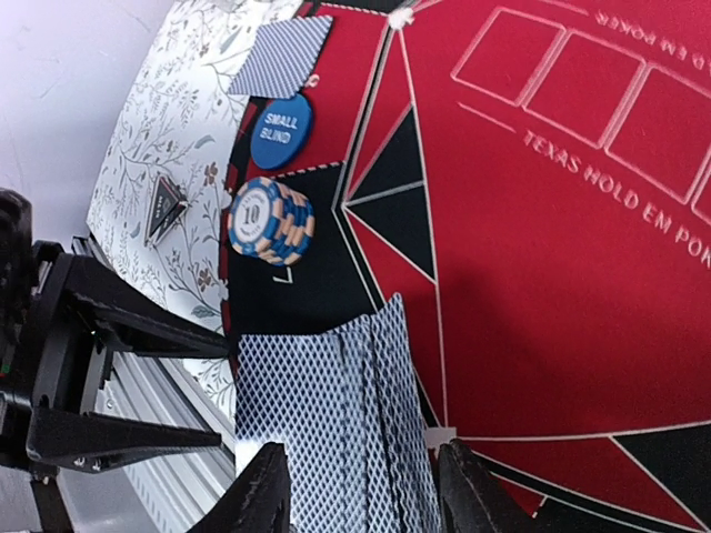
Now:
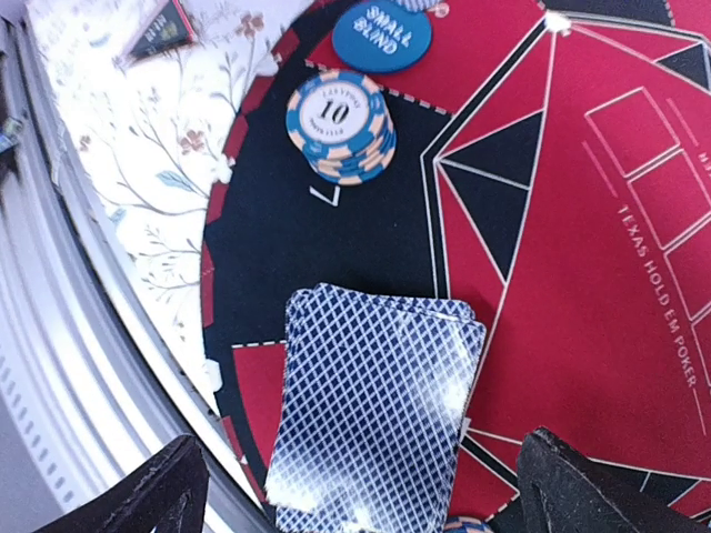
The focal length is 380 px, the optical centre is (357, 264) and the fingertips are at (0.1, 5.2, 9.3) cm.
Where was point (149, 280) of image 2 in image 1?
[208, 390]
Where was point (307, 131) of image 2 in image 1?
[241, 239]
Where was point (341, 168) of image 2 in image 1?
[276, 253]
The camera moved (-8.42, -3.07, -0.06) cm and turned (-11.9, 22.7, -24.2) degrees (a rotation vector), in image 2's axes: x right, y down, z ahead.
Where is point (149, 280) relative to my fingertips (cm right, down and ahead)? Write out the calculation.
In image 1: (208, 390)
Lens distortion: large, but it mostly cancels out here
Corrected for the turn = (208, 390) rotated by (11.9, -22.7, 24.2) degrees = (-35, 206)
Disparity in x = -35 - 149 = -184 px
Pixels from centre = -35 - 357 = -392 px
Depth = (focal length × move right - pixels from centre × move ahead) / disparity = (380 × (-8.42) - (-392) × (-0.06)) / (-184) = (-3199.6 - 23.52) / (-184) = -3223.12 / (-184) = 17.5 cm
Right of the camera ≈ -10.7 cm
Down from the camera ≈ 0.8 cm
Offset = (right, down, depth) - fingertips = (-10.7, 0.8, 17.5) - (0.1, 5.2, 9.3) = (-10.8, -4.4, 8.2) cm
Is that point where the fingertips would close? no
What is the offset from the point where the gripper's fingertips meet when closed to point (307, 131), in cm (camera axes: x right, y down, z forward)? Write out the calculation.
In image 1: (241, 239)
Lens distortion: small
Corrected for the turn = (241, 239) rotated by (11.9, -22.7, 24.2) degrees = (82, 45)
Disparity in x = 82 - 307 = -225 px
Pixels from centre = 82 - 357 = -275 px
Depth = (focal length × move right - pixels from centre × move ahead) / disparity = (380 × (-8.42) - (-275) × (-0.06)) / (-225) = (-3199.6 - 16.5) / (-225) = -3216.1 / (-225) = 14.3 cm
Right of the camera ≈ -2.0 cm
Down from the camera ≈ -5.2 cm
Offset = (right, down, depth) - fingertips = (-2.0, -5.2, 14.3) - (0.1, 5.2, 9.3) = (-2.1, -10.4, 5.0) cm
Is that point where the fingertips would close? no
